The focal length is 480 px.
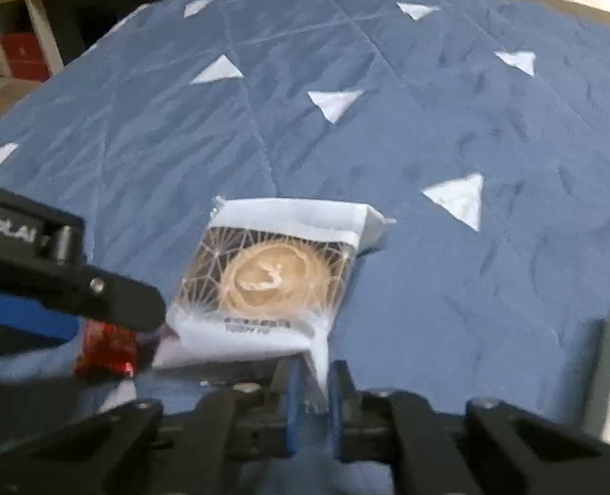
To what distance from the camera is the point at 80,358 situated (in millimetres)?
195

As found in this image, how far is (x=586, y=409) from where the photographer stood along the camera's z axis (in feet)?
0.542

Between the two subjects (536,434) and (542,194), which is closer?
(536,434)

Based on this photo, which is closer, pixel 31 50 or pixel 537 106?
pixel 537 106

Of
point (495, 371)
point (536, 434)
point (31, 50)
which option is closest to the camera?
point (536, 434)

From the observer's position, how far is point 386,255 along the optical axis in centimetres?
22.4

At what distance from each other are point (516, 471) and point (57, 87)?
0.439 metres

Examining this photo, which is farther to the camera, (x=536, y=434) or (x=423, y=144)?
(x=423, y=144)

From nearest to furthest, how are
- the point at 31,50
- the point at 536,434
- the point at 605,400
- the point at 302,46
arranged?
the point at 536,434 < the point at 605,400 < the point at 302,46 < the point at 31,50

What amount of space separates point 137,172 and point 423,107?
0.182m

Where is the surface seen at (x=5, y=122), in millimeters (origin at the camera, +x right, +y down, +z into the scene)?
(-255, -108, 339)

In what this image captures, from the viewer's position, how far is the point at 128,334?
7.77 inches

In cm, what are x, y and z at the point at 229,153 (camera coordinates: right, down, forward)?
(-4.5, -5.6, 27.7)

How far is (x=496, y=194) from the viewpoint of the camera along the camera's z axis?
9.45 inches

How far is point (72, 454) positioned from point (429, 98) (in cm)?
28.5

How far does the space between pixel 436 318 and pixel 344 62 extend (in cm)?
20.7

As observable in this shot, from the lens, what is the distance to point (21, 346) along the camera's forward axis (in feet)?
0.671

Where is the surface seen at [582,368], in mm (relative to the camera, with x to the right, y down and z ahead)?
(121, 52, 178)

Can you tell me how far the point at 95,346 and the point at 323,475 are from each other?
0.111 meters

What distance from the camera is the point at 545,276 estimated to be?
0.207 meters

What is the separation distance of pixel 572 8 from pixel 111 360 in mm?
500

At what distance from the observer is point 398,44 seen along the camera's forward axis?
0.338 metres

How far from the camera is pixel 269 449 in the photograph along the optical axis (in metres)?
0.091
